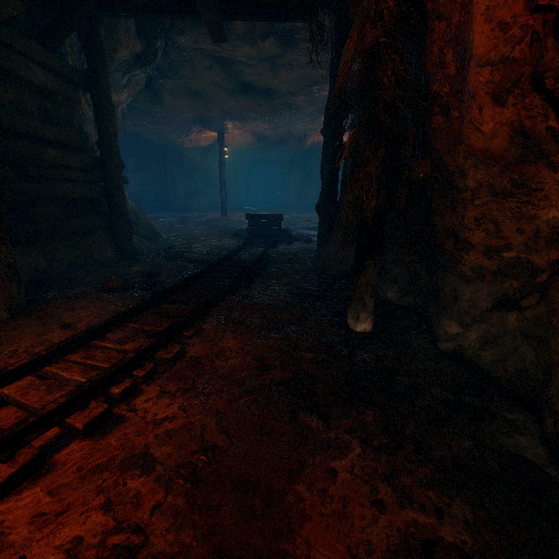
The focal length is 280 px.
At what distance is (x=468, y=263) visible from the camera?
7.88 ft

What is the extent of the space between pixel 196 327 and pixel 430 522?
2427mm

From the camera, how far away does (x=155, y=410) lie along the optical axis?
208cm

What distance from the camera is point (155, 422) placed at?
1987mm

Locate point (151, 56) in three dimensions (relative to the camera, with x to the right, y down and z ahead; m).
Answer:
(-3.12, -5.45, 6.82)

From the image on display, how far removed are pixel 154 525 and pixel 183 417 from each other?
72 centimetres

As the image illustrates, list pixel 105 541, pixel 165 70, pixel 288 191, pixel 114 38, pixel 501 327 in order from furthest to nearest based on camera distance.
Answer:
pixel 288 191
pixel 165 70
pixel 114 38
pixel 501 327
pixel 105 541

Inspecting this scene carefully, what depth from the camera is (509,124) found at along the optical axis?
1.76 metres

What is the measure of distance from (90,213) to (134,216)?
3346 mm

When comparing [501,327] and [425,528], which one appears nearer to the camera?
[425,528]

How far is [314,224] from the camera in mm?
13484

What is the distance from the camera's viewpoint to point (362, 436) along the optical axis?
6.18ft

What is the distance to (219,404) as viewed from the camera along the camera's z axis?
2.16 meters

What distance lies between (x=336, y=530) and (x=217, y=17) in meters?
6.11

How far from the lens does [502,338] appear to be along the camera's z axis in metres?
2.28

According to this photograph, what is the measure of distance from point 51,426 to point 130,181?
20985mm

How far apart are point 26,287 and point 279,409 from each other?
14.5 feet

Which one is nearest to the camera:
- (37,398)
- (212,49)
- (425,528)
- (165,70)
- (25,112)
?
(425,528)

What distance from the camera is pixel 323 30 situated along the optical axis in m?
3.44

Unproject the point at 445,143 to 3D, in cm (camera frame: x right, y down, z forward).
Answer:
(144, -117, 241)

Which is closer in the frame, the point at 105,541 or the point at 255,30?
the point at 105,541

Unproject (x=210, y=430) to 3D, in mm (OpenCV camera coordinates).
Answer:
(-468, 1029, 1908)

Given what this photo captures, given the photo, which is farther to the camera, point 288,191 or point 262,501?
point 288,191
